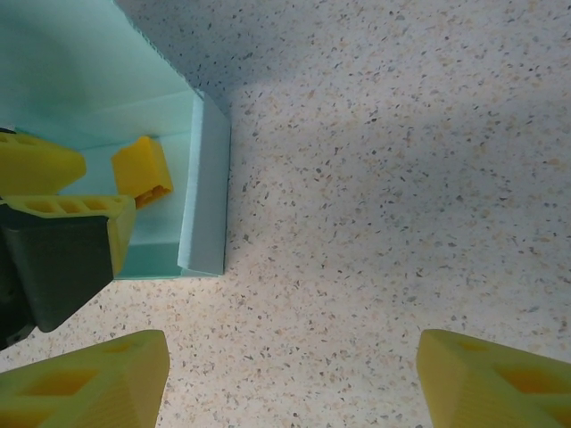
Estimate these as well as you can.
Operator: closest to cam between the spot at column 139, row 397 and the spot at column 348, row 101?
[a] the spot at column 139, row 397 [b] the spot at column 348, row 101
Robot: a
Operator: closest to cam between the spot at column 551, row 229 and the spot at column 129, row 99?
[a] the spot at column 551, row 229 [b] the spot at column 129, row 99
Robot: a
Operator: Measure how far the spot at column 129, row 99 and the paper box at pixel column 205, row 178 are from each other.
[a] 67 millimetres [b] 202 millimetres [c] 351 millimetres [d] 116 millimetres
Robot: a
Operator: How far does the camera sit from the paper box at pixel column 205, row 178?
[a] 36 millimetres [b] 193 millimetres [c] 110 millimetres [d] 63 millimetres
Robot: b
Operator: Range to the spot at column 225, row 384?
[a] 329 millimetres [b] 196 millimetres [c] 934 millimetres [d] 555 millimetres
Robot: b
Operator: what is distance of the spot at column 555, row 51 to the camera
[a] 876 millimetres [b] 182 millimetres [c] 83 millimetres [d] 399 millimetres
Robot: b
